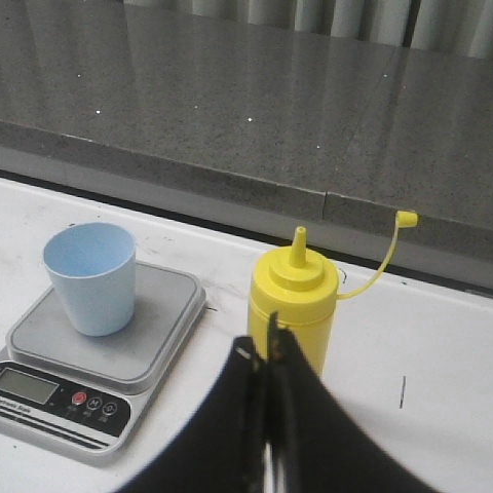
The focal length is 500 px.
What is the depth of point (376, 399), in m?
0.467
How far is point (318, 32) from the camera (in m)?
1.111
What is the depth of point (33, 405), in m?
0.418
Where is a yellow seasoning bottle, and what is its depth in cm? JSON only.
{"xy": [294, 285], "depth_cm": 34.3}
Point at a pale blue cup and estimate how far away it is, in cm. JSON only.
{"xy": [88, 257], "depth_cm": 45.2}
